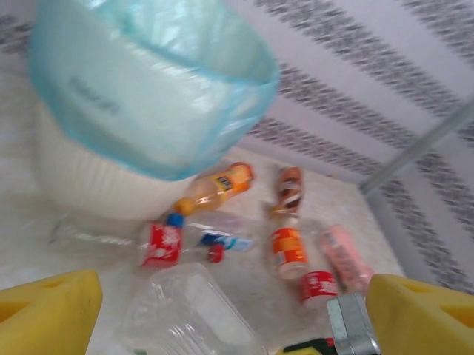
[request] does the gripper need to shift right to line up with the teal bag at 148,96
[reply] no
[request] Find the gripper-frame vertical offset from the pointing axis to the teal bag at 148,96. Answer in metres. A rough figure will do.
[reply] Up: 0.03 m.
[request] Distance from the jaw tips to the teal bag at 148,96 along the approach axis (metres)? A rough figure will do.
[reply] Roughly 0.18 m.
